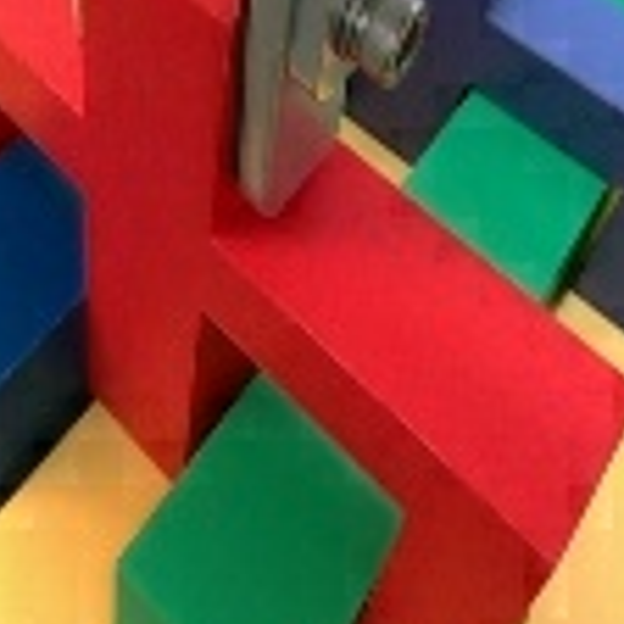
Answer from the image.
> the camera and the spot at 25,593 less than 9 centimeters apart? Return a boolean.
false
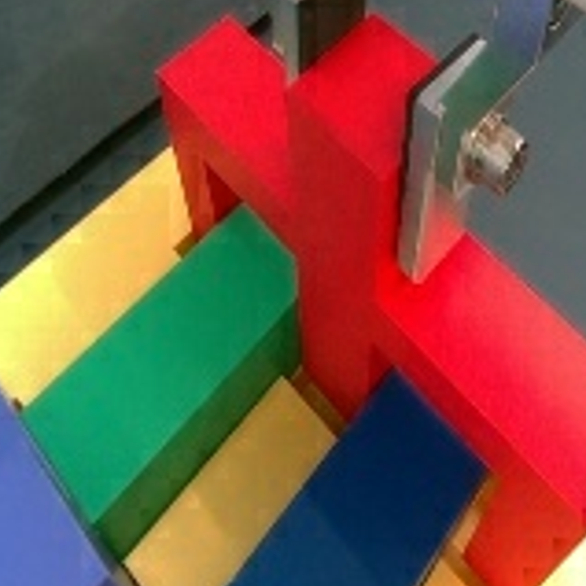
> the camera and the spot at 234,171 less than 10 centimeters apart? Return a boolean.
false
